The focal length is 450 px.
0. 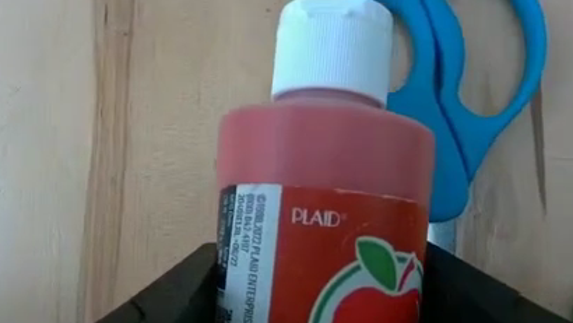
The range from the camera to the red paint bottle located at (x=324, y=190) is 8 cm.
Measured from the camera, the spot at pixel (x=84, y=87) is 14 cm away.
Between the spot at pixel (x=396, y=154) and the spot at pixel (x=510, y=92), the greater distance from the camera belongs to the spot at pixel (x=510, y=92).
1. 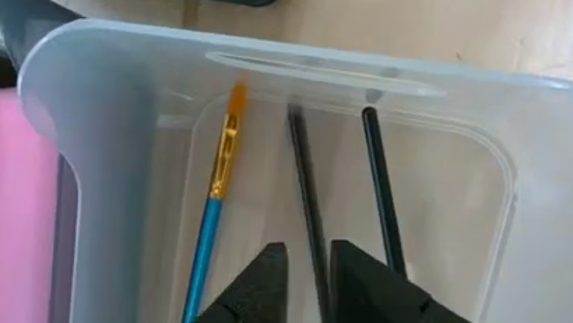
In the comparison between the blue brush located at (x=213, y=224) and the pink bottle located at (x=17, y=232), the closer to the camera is the pink bottle.
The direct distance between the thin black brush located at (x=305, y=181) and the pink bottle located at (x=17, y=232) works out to 10 cm.
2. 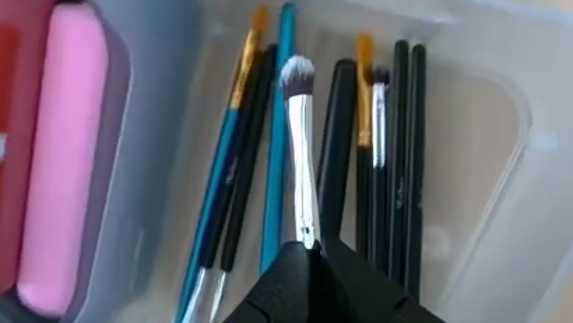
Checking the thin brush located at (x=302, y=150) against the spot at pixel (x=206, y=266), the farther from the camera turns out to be the spot at pixel (x=206, y=266).
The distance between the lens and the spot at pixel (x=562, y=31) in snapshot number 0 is 13 cm.
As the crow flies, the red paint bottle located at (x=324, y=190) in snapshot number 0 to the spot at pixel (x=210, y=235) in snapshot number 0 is 6 cm.
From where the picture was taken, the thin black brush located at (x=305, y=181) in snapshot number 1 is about 17 cm away.
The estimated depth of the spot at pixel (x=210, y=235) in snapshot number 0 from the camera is 13 cm.
